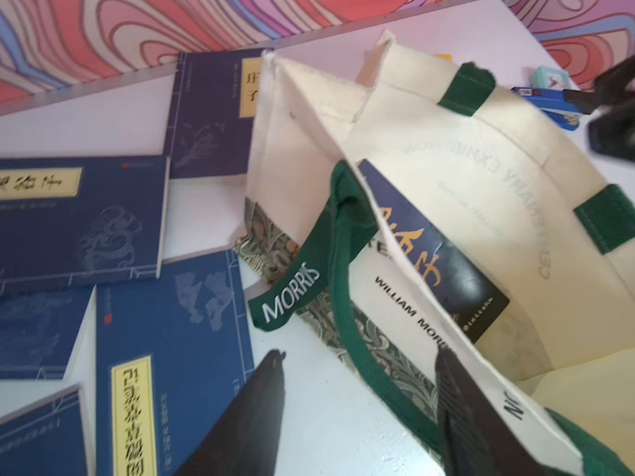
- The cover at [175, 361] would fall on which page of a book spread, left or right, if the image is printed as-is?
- left
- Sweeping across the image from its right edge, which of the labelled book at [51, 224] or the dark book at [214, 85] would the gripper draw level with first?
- the dark book
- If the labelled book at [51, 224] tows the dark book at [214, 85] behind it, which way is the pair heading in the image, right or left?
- left
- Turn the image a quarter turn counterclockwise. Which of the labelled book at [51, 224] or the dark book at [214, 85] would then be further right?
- the labelled book
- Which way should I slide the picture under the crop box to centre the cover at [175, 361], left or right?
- right
